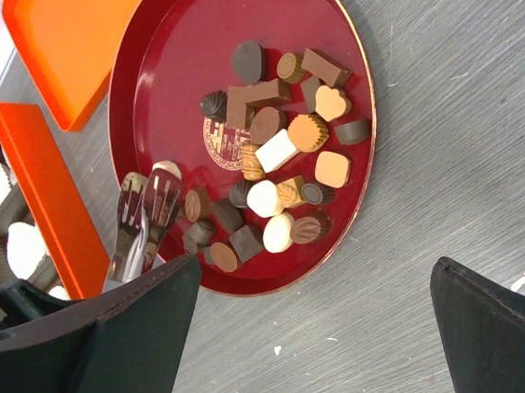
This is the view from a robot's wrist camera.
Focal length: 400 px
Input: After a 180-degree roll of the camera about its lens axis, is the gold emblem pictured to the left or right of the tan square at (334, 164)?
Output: Right.
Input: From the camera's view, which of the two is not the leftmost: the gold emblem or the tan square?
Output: The tan square.
